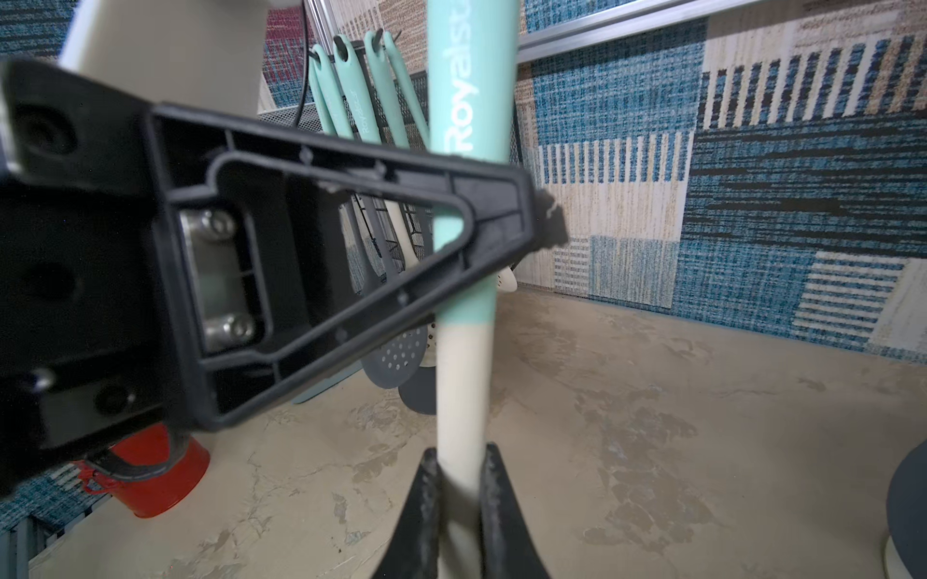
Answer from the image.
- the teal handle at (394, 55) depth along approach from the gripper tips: 30.5cm
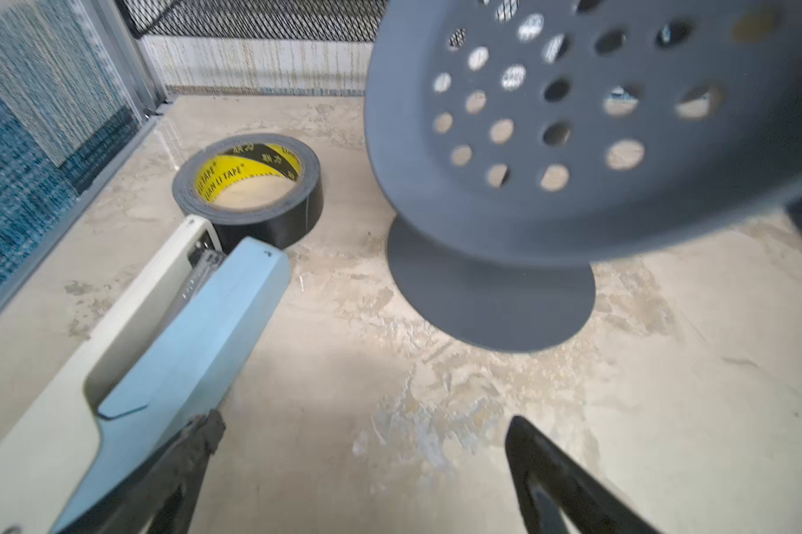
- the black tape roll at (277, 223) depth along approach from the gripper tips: 12.7cm
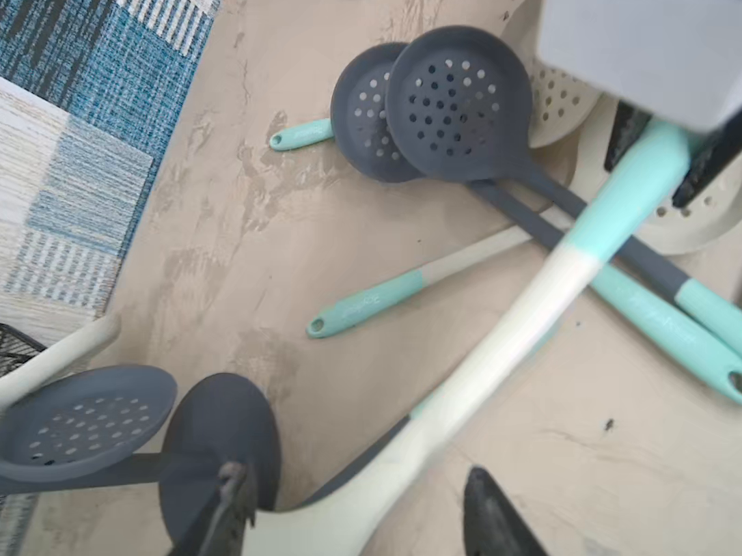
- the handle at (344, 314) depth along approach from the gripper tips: 22.9cm
